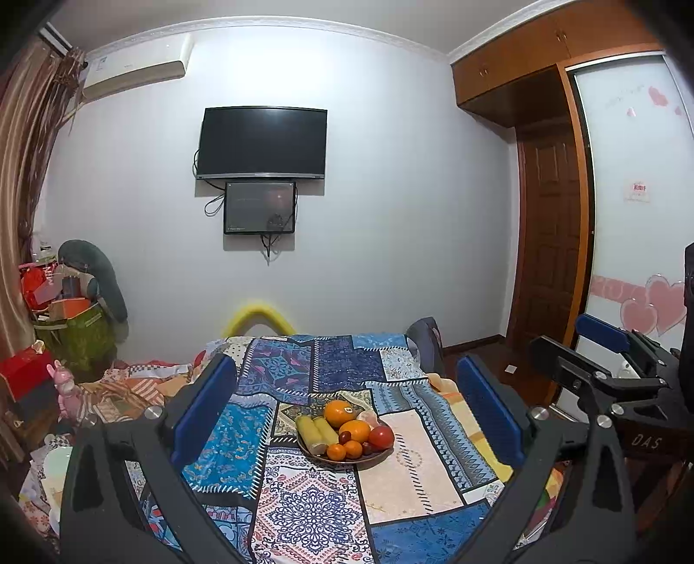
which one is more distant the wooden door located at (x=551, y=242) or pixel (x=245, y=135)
The wooden door located at (x=551, y=242).
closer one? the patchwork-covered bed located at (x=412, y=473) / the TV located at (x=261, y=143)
The patchwork-covered bed.
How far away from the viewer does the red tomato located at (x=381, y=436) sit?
44 centimetres.
